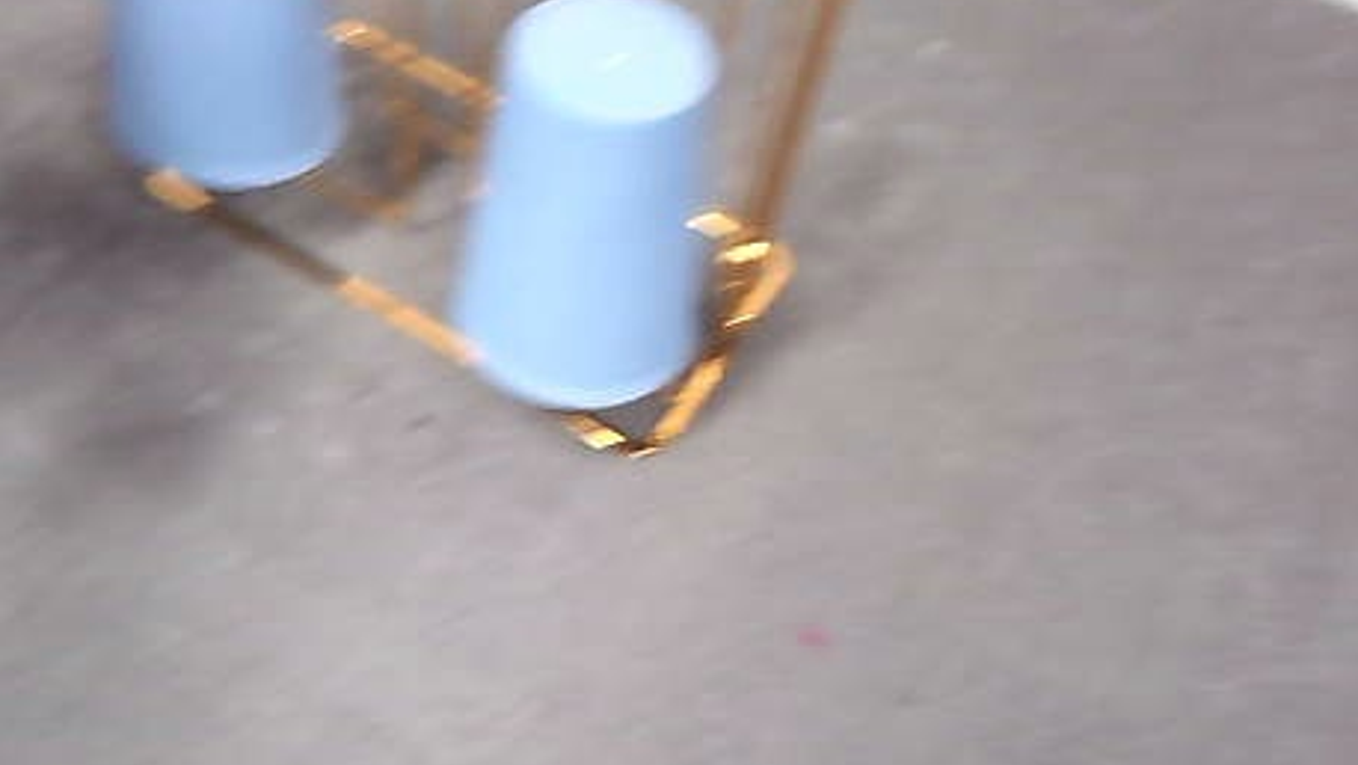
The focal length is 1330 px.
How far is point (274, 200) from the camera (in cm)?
52.6
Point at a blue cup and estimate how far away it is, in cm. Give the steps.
Location: (226, 87)
Edge pixels: (114, 26), (327, 26)
Size in pixels = 327 - 114 = 213 px
Actual size ≈ 6.6 cm
Distance = focal length × actual size / size in pixels = 1330 × 6.6 / 213 = 41.2 cm
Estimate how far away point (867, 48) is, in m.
0.622
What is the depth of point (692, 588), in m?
0.458
